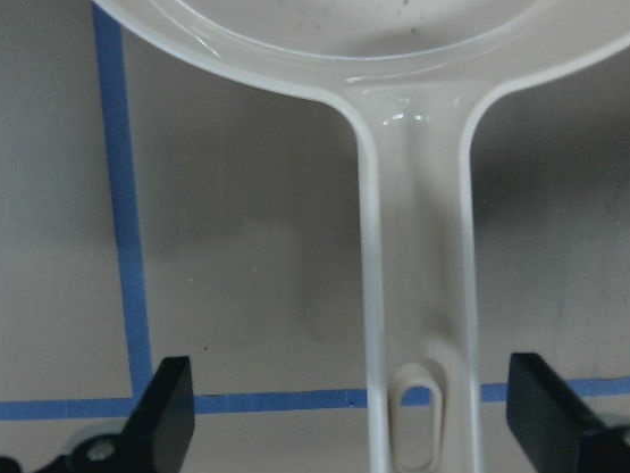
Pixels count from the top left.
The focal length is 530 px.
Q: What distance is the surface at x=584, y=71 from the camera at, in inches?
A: 8.3 inches
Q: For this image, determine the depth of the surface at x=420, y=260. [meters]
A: 0.155 meters
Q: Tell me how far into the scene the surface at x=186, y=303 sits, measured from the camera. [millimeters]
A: 228 millimeters
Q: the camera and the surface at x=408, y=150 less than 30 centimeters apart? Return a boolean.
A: true
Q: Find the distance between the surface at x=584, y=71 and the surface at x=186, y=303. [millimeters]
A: 189 millimeters
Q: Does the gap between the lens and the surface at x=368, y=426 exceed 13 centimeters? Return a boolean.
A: true
